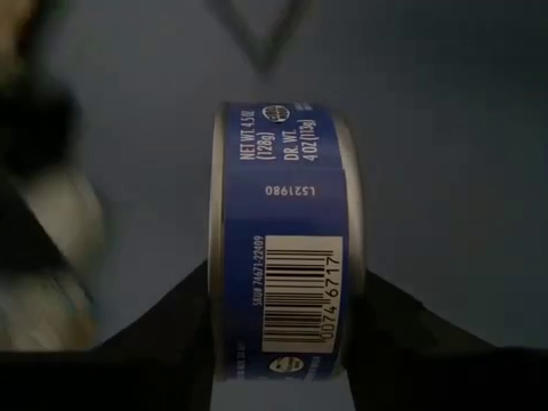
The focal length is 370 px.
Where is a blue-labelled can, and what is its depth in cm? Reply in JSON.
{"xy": [284, 249], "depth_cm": 7.7}
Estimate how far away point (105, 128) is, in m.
0.398
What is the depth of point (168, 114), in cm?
36.3
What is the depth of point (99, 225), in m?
0.370
